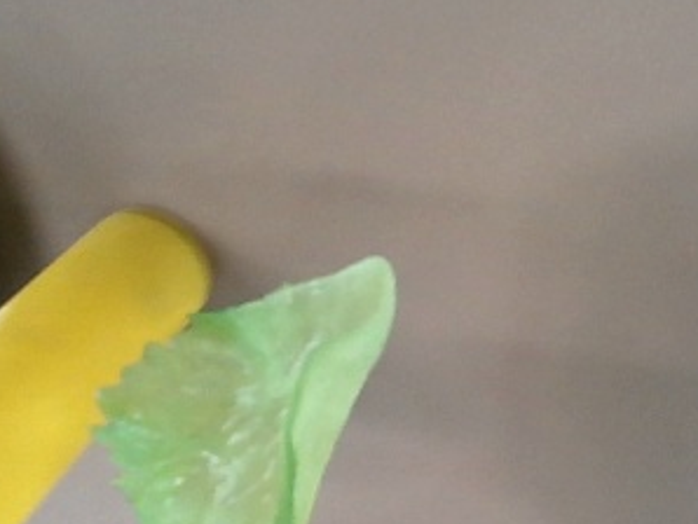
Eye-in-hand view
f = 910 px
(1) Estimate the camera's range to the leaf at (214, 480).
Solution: 16.3 cm
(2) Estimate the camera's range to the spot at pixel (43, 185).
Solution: 31.8 cm
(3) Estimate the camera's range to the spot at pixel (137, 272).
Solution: 29.7 cm
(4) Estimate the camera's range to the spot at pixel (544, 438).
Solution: 29.9 cm
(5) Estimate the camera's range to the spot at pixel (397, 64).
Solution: 25.3 cm
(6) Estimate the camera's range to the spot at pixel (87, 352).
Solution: 27.2 cm
